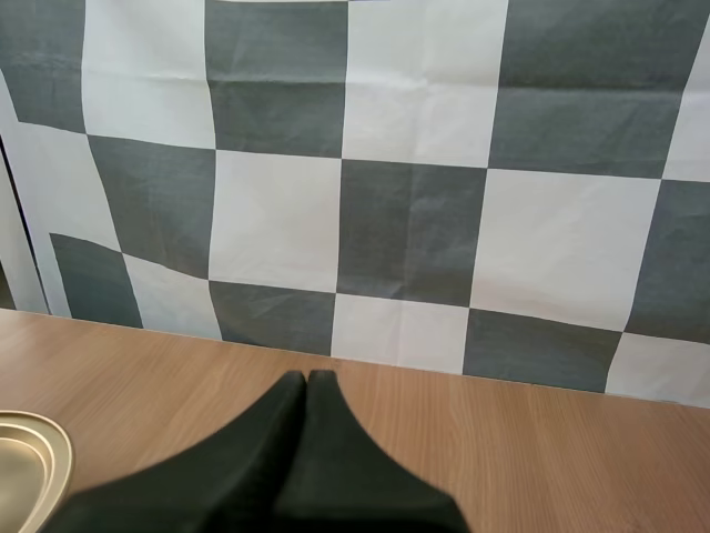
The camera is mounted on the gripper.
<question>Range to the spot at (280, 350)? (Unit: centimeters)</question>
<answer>54.2 cm</answer>
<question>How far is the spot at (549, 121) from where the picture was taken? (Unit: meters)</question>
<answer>0.417 m</answer>
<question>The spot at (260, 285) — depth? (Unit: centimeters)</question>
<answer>53.8 cm</answer>
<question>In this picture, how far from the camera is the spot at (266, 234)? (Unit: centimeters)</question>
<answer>52.0 cm</answer>
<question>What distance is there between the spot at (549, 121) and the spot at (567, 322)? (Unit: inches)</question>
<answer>8.4 in</answer>
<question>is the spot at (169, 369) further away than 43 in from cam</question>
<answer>no</answer>
